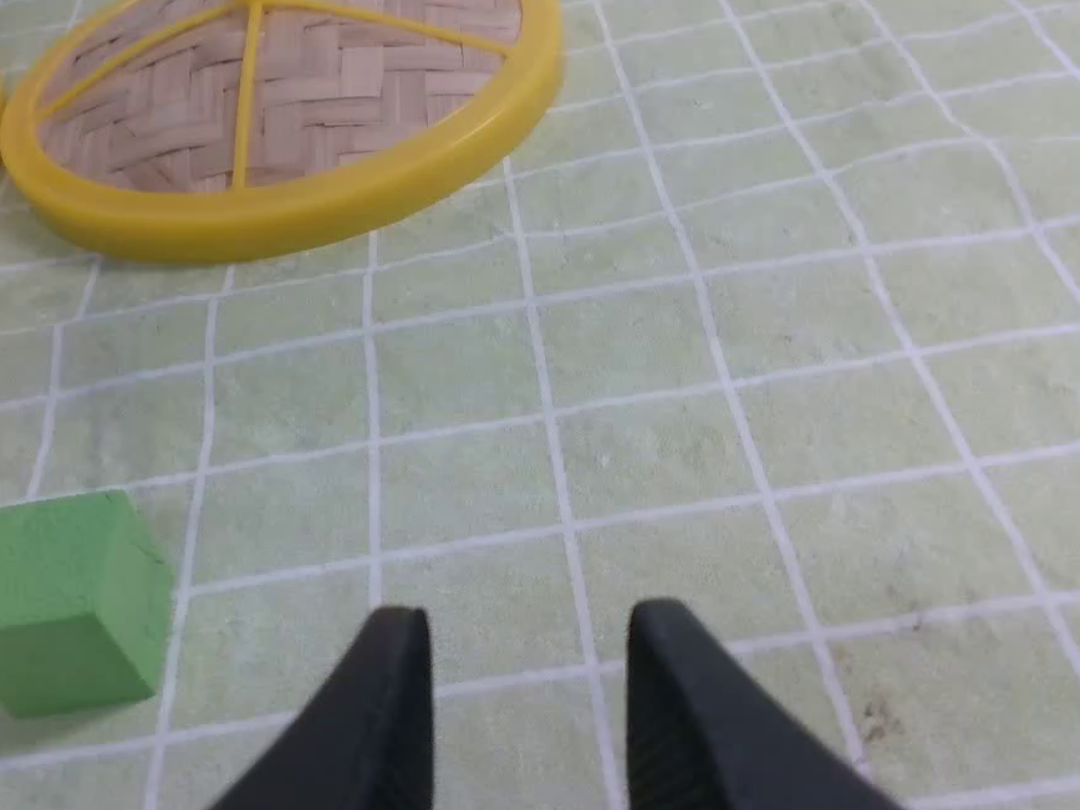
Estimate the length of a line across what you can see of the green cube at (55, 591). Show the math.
Physical size ≈ 4.4 cm
Endpoints: (42, 501), (73, 711)
Size in pixels = √((73 − 42)² + (711 − 501)²) = 212 px
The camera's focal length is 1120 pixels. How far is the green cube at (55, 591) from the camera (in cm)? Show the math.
Distance from the camera = focal length × physical size ÷ size in pixels = 1120 × 4.4 ÷ 212 = 23.2 cm
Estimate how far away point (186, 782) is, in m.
0.224
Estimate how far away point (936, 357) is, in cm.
26.7
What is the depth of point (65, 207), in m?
0.357
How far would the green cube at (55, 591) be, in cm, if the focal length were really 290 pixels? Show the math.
Distance from the camera = focal length × physical size ÷ size in pixels = 290 × 4.4 ÷ 212 = 6.0 cm
